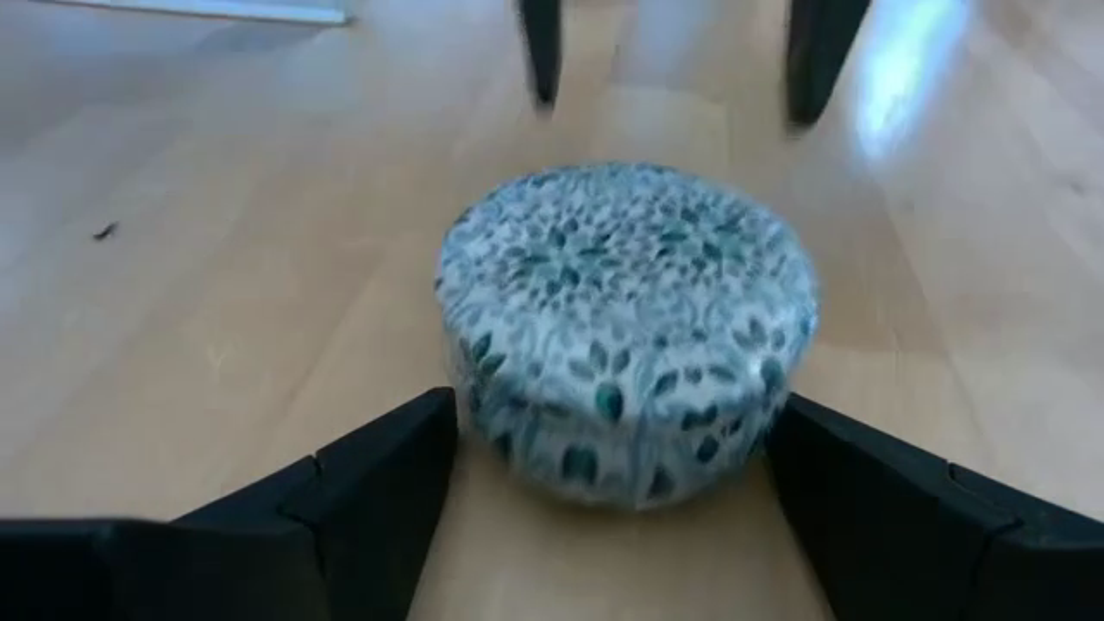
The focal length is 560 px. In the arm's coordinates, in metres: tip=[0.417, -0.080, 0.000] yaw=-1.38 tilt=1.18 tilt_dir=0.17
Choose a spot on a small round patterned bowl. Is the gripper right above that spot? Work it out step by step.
Small round patterned bowl: at (625, 328)
Going straight down, the gripper lands at: (608, 413)
Error right in the picture: about -0.002 m
Error up in the picture: about -0.008 m (as if seen from straight overhead; perspective puts the point's pixel above the landing spot)
Picture right, in the arm's axes = (cos(yaw), sin(yaw)) = (cos(-1.38), sin(-1.38)) = (0.190, -0.982)
Picture up, in the arm's axes = (-sin(yaw), cos(yaw)) = (0.982, 0.190)
Move = error right * picture right + error up * picture up = -0.002 * (0.190, -0.982) + (-0.008) * (0.982, 0.190) = (-0.008, 0.000) m
Goal = tip + move = (0.417, -0.080) + (-0.008, 0.000) = (0.409, -0.080) m
Distance to move = sqrt((-0.008)^2 + 0.000^2) = 0.008 m
Lined up (within 0.02 m)? 0.008 < 0.02, so yes
